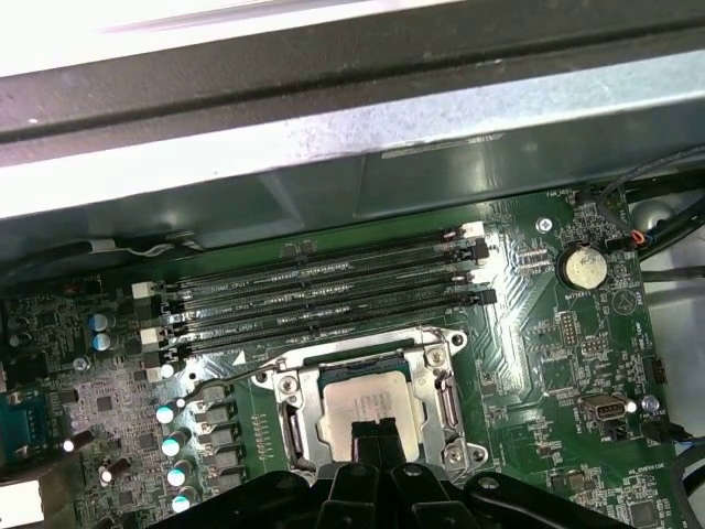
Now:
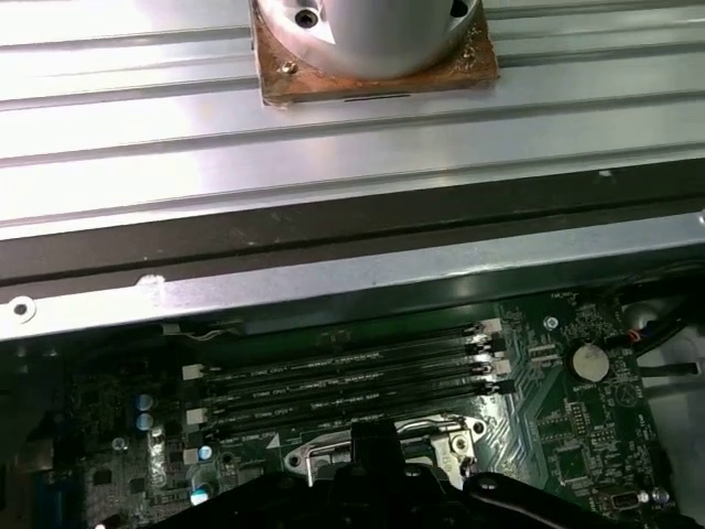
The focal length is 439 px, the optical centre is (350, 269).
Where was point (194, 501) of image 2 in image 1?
[161, 418]
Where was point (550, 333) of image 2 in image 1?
[542, 236]
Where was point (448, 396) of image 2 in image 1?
[425, 307]
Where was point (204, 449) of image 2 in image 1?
[165, 367]
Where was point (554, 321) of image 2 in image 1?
[548, 223]
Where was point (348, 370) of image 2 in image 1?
[315, 283]
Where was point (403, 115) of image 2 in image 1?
out of view
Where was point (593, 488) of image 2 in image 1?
[578, 398]
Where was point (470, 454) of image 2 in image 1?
[447, 367]
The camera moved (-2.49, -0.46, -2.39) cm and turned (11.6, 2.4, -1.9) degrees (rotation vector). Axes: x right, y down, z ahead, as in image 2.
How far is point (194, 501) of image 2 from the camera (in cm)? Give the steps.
In image 1: (161, 418)
Lens distortion: small
Corrected for the turn = (161, 418) rotated by (-11.6, -2.4, 1.9) degrees = (112, 523)
Shift in x = 112 - 194 = -82 px
Pixels from centre = 112 - 350 = -238 px
Depth = (focal length * move right - pixels from centre * move ahead) / shift = (439 * (-2.49) - (-238) * (-2.39)) / (-82) = (-1093.11 - 568.82) / (-82) = -1661.93 / (-82) = 20.3 cm
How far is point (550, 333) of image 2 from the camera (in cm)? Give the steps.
In image 1: (542, 236)
Lens distortion: small
Corrected for the turn = (542, 236) rotated by (-11.6, -2.4, 1.9) degrees = (521, 331)
Shift in x = 521 - 550 = -29 px
Pixels from centre = 521 - 350 = 171 px
Depth = (focal length * move right - pixels from centre * move ahead) / shift = (439 * (-2.49) - 171 * (-2.39)) / (-29) = (-1093.11 - (-408.69)) / (-29) = -684.42 / (-29) = 23.6 cm
